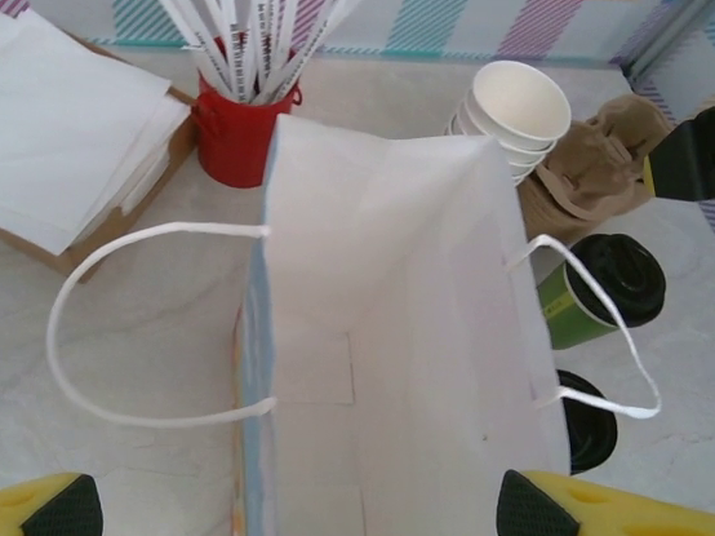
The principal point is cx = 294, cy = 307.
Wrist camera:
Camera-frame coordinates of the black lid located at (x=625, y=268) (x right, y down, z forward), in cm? (28.3, -3.4, 43.0)
